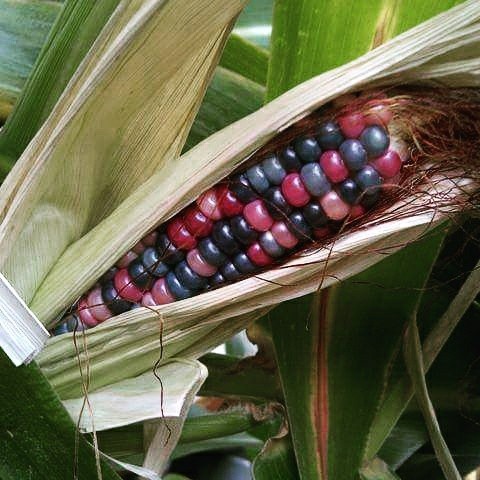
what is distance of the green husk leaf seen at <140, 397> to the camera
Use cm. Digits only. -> 34.6
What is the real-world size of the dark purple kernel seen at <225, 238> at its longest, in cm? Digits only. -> 1.0
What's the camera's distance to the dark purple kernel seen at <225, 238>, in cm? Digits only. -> 34.5
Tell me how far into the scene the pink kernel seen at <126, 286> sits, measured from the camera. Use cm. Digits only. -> 35.2
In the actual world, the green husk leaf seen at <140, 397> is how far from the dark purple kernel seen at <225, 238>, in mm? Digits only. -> 52
